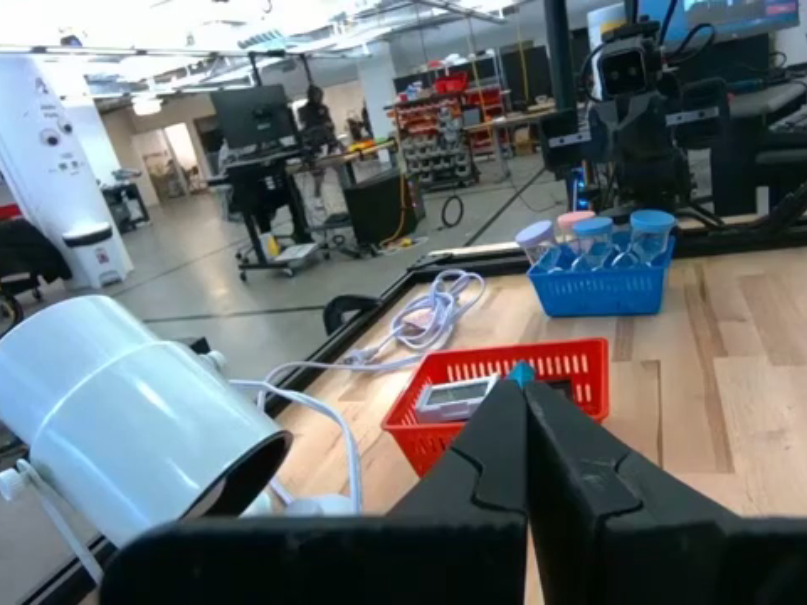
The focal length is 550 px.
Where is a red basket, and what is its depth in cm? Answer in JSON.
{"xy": [570, 360], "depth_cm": 43.3}
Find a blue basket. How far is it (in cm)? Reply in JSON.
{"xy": [612, 291], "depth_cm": 58.6}
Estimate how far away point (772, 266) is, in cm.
64.1
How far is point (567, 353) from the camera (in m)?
0.43
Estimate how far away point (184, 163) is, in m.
5.26
